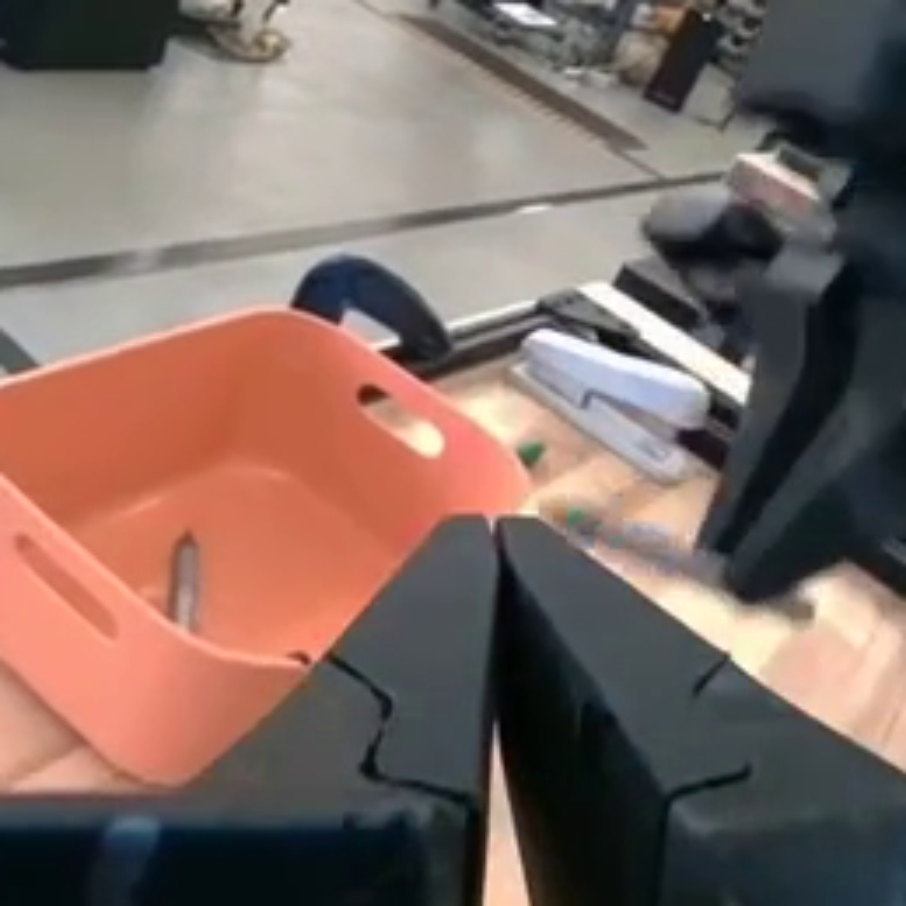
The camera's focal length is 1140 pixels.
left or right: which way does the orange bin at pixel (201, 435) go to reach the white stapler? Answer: Right.
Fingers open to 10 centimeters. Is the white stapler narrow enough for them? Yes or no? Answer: Yes.
